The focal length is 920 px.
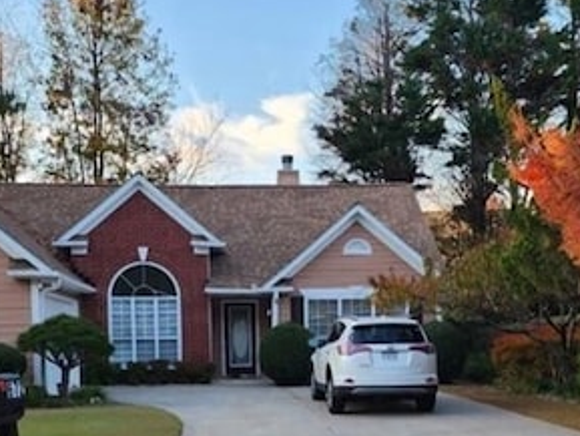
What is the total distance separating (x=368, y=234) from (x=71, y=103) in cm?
1769

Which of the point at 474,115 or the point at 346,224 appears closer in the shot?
the point at 346,224

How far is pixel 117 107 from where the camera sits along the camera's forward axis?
127 ft

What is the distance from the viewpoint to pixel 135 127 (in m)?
39.3

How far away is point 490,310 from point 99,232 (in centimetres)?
1170

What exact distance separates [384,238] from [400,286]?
4.28 metres

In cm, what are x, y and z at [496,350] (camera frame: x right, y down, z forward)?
(485, 312, 2150)

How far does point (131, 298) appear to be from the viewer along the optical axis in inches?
1021

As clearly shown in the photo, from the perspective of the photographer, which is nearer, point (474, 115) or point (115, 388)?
point (115, 388)

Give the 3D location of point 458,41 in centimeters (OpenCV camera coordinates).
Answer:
(707, -740, 3884)

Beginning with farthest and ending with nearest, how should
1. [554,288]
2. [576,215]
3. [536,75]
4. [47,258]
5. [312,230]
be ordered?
1. [536,75]
2. [312,230]
3. [47,258]
4. [554,288]
5. [576,215]

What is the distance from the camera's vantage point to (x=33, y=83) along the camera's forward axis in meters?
38.8

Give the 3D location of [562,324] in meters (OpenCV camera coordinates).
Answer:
(5.69, 2.23, 19.15)

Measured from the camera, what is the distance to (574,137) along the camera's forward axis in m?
14.8

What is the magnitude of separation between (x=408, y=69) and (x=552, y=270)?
2436 cm

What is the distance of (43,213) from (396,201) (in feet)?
37.3

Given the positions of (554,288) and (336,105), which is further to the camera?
(336,105)

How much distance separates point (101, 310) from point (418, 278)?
8938mm

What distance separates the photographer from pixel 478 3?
40.7m

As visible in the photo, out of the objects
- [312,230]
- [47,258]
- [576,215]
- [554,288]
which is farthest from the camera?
[312,230]

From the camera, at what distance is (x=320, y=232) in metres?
28.5

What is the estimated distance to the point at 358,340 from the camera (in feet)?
51.2

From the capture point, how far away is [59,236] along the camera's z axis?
26373mm
